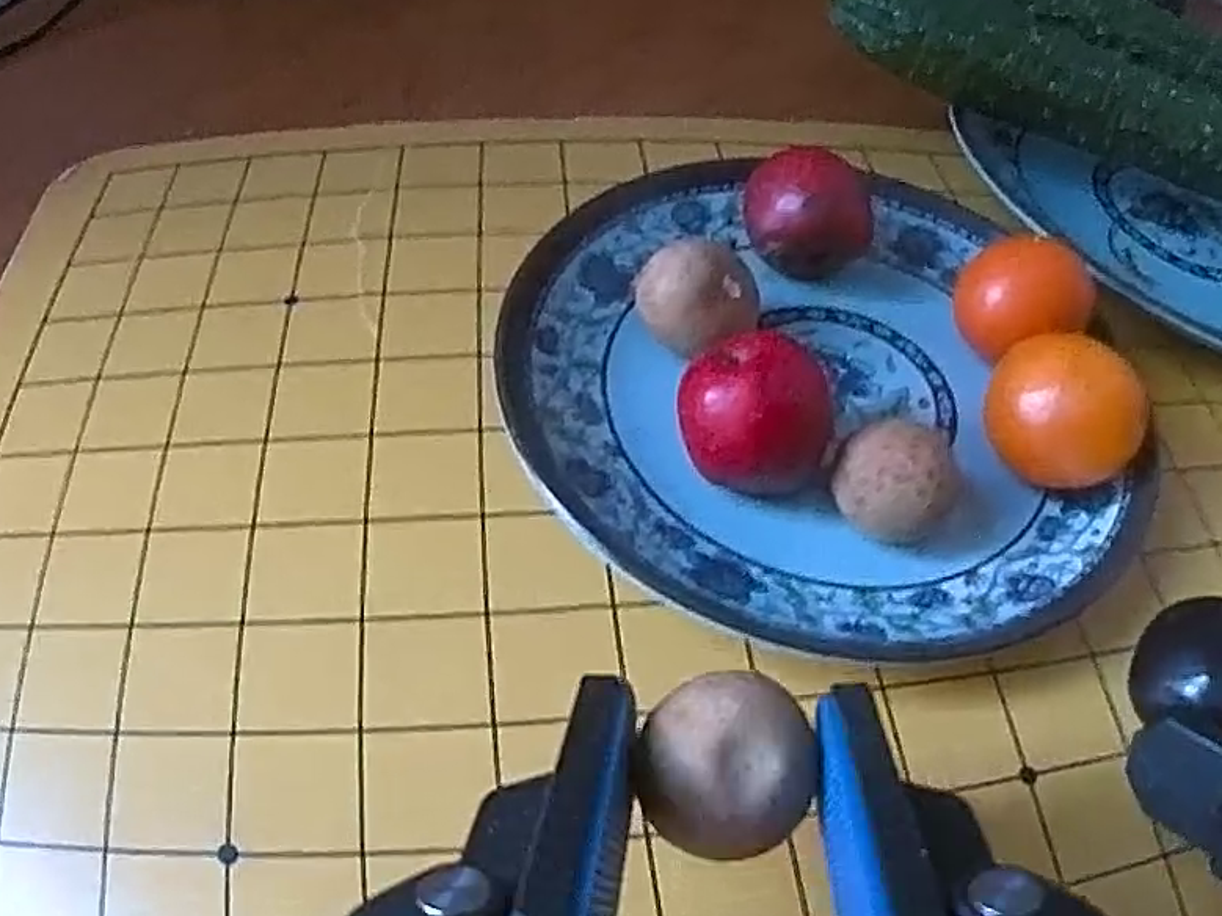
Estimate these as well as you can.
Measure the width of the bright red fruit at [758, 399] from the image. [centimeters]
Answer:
2.9 centimetres
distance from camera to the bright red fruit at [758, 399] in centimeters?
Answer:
17.3 centimetres
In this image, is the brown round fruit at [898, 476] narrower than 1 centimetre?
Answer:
nope
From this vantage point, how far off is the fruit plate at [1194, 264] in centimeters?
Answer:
27.2 centimetres
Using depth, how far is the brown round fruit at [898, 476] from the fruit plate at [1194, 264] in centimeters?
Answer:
16.6 centimetres
